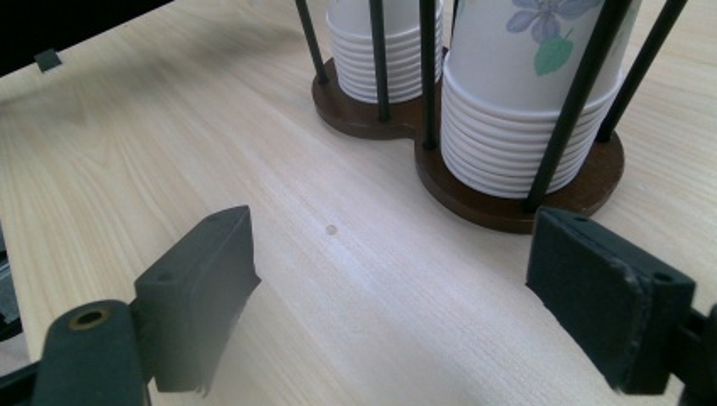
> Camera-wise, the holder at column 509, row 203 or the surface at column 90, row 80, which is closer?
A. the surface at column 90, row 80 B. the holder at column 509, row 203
B.
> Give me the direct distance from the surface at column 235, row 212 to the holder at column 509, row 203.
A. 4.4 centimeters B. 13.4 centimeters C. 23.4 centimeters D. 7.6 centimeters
B.
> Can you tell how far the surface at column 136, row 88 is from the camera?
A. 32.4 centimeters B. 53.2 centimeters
A.
